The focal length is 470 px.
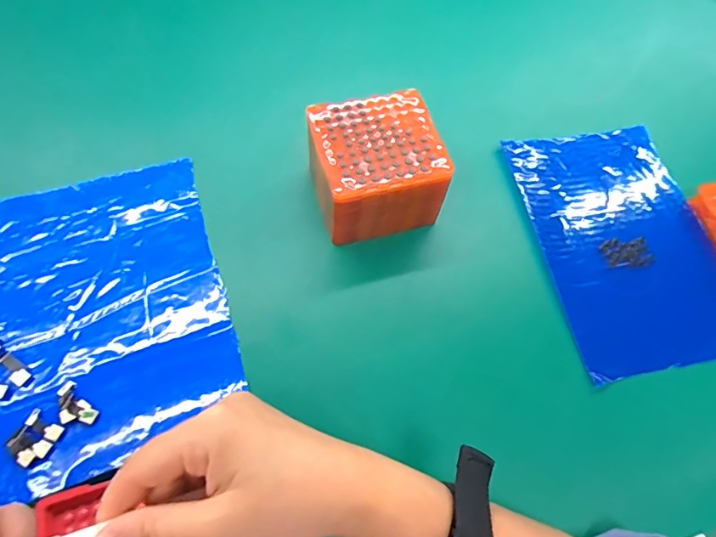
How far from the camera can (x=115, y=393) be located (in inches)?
12.59

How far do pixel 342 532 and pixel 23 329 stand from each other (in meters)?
0.268

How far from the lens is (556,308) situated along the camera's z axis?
0.355 meters

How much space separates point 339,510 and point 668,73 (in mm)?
530

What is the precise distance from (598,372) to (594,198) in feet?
0.513

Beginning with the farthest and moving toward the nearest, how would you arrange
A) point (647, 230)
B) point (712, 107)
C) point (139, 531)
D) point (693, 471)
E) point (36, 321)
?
1. point (712, 107)
2. point (647, 230)
3. point (36, 321)
4. point (693, 471)
5. point (139, 531)

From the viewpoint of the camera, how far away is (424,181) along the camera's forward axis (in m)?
0.334

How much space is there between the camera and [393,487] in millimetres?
218

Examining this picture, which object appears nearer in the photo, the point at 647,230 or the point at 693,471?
the point at 693,471

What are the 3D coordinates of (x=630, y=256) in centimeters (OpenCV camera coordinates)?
(22.4, -1.0, 37.8)

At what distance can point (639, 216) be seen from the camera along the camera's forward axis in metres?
0.393

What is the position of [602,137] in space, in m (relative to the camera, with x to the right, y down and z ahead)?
(0.230, -0.123, 0.435)

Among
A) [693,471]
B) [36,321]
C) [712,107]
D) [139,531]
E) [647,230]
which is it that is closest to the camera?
[139,531]

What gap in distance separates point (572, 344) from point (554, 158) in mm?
176

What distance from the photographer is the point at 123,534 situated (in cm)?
19.4

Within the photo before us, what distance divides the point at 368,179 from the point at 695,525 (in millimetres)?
311

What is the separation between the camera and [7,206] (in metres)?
0.377

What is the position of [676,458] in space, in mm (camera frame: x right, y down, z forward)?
(217, 129, 310)

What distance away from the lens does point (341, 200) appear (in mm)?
321

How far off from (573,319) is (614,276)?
0.057 m

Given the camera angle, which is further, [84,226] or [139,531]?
[84,226]

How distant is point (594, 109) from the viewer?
46.4 centimetres

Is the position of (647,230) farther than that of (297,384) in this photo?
Yes
